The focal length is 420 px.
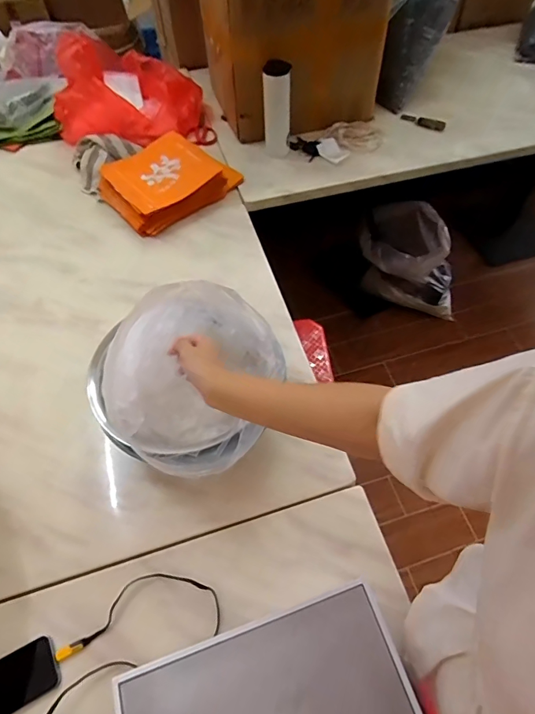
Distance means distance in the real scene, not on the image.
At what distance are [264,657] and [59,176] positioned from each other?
4.131 ft

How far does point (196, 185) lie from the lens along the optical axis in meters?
1.070

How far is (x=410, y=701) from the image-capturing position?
1.403 ft

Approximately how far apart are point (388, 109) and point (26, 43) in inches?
52.50

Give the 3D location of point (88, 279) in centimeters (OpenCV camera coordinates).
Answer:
(-40.3, -17.2, 98.4)

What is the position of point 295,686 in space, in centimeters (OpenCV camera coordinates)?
(3.2, 37.1, 44.4)

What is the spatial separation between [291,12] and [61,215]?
0.728 metres

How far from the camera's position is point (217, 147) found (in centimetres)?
127.4

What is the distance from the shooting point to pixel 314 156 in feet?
3.972

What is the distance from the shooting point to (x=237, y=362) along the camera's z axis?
74.5cm

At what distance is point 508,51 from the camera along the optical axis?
164.0cm

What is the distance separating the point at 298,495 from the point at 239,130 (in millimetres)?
1082

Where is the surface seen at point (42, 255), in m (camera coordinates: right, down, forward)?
(-0.530, -0.236, 1.037)

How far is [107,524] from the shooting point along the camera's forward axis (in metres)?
0.674

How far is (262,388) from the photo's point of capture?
1.617 ft

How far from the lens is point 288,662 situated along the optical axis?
45.5 centimetres

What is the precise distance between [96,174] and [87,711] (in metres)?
1.137

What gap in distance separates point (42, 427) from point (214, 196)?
0.691 m

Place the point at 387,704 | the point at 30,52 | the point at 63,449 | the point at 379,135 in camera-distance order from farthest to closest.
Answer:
1. the point at 30,52
2. the point at 379,135
3. the point at 63,449
4. the point at 387,704

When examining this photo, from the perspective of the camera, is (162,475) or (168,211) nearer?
(162,475)

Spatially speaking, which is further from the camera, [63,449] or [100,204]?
[100,204]

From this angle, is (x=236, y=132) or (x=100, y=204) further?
(x=236, y=132)

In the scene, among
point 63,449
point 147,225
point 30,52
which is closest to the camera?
point 63,449
